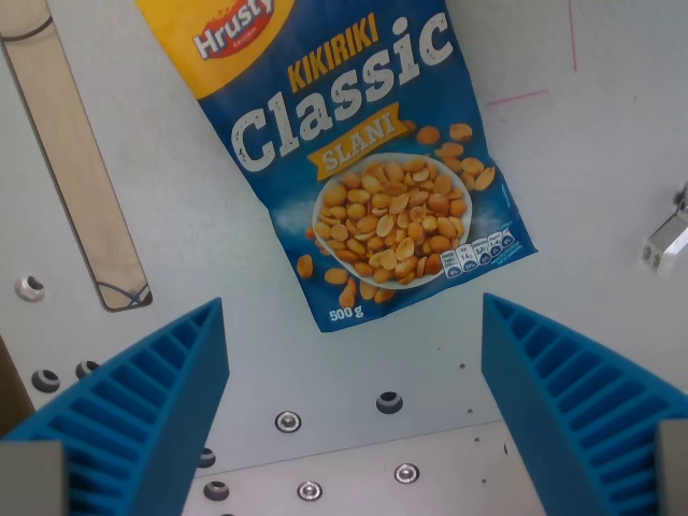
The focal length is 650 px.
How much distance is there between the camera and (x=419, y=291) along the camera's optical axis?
0.383 m

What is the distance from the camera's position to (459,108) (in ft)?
1.062

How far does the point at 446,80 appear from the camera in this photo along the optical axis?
318 mm

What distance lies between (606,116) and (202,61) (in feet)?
0.733

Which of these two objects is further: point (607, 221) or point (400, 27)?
point (607, 221)

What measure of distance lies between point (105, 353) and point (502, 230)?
264 millimetres

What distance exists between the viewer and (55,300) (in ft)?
1.347

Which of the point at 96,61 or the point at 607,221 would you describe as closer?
the point at 96,61

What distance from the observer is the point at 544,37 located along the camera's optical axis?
1.153 feet

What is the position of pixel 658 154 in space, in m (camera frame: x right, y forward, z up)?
(0.179, 0.379, 0.064)

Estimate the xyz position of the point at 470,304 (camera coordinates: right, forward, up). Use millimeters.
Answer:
(78, 412, -25)

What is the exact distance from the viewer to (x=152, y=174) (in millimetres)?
377

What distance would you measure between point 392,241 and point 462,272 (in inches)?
1.79

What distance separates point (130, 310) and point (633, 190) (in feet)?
1.037

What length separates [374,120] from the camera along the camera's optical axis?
0.328 meters

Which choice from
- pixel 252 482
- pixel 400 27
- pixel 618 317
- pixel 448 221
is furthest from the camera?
pixel 252 482

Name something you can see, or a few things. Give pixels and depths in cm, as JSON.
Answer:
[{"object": "long beige strip", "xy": [75, 161], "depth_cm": 37.4}, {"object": "grey counter", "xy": [591, 183], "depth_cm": 38.5}]

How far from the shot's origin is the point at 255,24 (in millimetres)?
316
